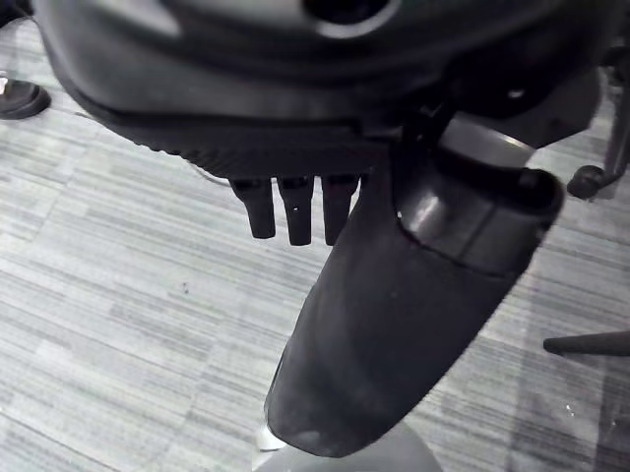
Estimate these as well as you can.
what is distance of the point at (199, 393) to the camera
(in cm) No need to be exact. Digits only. 61
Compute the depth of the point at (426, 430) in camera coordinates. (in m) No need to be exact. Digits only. 0.61
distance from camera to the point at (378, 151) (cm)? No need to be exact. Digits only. 7
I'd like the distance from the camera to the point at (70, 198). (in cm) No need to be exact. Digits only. 77
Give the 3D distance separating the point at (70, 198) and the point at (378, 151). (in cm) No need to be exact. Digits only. 98
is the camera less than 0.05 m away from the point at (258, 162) Nope.
